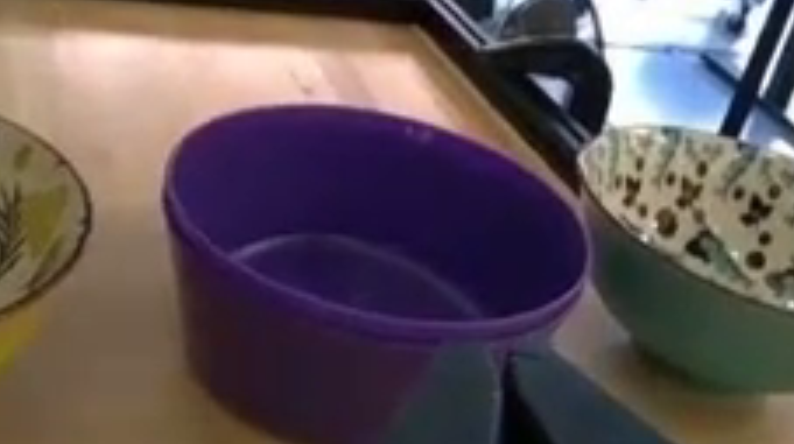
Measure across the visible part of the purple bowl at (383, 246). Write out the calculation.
Real size ≈ 11.3 cm
Opposite edges: (178, 299), (583, 235)
Size in pixels = √((583 − 178)² + (299 − 235)²) = 410 px
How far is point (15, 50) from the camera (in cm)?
57.5
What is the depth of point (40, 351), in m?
0.31
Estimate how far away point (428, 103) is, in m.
0.62
